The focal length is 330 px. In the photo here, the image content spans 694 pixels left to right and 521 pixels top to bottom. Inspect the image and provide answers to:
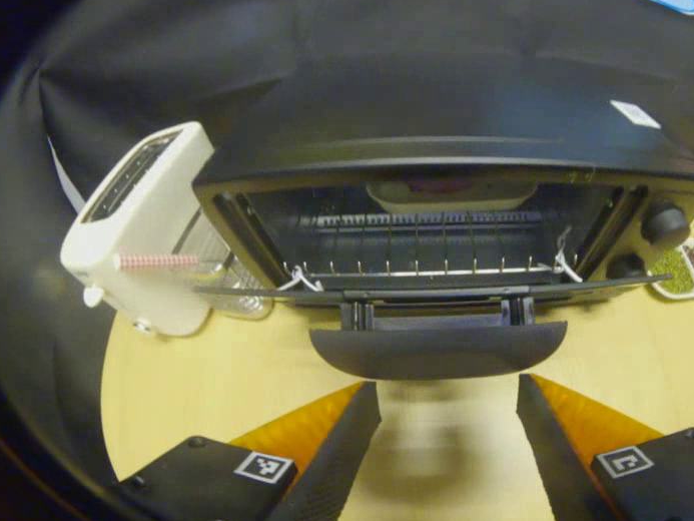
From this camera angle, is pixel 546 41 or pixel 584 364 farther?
pixel 546 41

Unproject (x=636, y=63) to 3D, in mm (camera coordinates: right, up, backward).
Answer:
(423, 364, -250)

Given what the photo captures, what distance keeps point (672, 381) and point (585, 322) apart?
0.124 meters

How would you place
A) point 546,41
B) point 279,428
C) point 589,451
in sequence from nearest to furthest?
point 589,451 < point 279,428 < point 546,41

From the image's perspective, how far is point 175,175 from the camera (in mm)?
304

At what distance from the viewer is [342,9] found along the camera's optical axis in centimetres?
31.3

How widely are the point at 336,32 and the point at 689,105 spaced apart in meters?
0.655

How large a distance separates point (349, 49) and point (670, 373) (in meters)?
0.600

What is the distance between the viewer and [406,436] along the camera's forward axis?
22.4cm

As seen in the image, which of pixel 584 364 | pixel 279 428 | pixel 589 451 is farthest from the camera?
pixel 584 364

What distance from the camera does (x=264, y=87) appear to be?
0.434 metres

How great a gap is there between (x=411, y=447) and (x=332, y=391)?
0.282ft

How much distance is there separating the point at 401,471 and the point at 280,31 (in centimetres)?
59.7

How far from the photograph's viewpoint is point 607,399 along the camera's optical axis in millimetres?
183

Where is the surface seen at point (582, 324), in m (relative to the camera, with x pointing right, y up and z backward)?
(0.213, -0.073, -0.234)

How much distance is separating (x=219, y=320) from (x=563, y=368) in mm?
352

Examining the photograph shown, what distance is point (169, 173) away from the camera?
294 mm

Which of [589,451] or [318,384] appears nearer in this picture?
[589,451]

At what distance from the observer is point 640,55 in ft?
0.768

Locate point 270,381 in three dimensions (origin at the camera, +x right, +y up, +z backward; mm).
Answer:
(-79, -128, -283)

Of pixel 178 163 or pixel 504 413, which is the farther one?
pixel 178 163

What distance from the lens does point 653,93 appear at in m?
0.280

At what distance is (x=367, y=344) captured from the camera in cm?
15.5
